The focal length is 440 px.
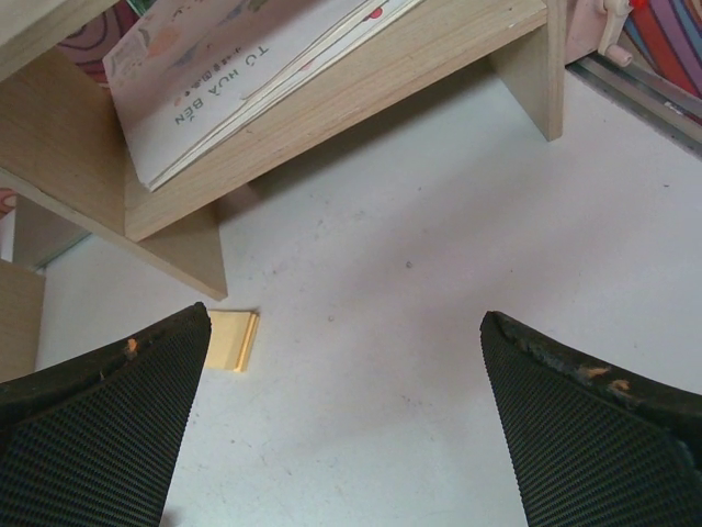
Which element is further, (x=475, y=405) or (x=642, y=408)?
(x=475, y=405)

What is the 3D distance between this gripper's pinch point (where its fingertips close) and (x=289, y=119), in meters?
0.19

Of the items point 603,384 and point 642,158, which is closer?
point 603,384

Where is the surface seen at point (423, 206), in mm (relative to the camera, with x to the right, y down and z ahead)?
(63, -52, 370)

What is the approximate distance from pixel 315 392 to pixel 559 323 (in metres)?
0.18

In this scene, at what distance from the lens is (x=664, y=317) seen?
10.63 inches

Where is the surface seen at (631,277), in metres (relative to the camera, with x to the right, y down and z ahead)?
(0.187, 0.006, 0.287)

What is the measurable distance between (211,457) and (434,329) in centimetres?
20.7

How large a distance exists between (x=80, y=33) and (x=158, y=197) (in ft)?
1.45

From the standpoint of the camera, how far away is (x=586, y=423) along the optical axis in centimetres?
8.5

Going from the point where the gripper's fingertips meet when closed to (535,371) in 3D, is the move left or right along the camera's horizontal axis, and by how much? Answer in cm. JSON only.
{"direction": "right", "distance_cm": 4.8}

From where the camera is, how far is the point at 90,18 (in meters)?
0.19

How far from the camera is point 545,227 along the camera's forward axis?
32.2cm

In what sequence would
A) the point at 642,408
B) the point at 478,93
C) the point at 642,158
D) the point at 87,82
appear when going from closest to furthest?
1. the point at 642,408
2. the point at 642,158
3. the point at 87,82
4. the point at 478,93

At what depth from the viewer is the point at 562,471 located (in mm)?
95

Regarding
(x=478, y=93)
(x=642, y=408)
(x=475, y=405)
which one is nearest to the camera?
(x=642, y=408)

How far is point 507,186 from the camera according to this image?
34.8 centimetres

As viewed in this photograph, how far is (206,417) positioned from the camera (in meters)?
0.36

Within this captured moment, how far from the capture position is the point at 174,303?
0.43 metres

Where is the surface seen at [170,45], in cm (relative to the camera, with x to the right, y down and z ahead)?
(-14.3, -17.8, 34.4)

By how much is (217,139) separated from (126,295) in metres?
0.25

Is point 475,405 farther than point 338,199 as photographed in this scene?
No

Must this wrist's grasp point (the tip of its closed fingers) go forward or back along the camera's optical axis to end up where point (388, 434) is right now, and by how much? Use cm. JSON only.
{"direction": "forward", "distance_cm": 15.5}

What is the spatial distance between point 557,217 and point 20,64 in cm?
33.5

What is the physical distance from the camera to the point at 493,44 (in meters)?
0.26

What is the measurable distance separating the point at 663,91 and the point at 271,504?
0.47 m

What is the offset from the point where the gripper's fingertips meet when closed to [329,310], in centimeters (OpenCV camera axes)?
(-1.5, 1.8, 21.4)
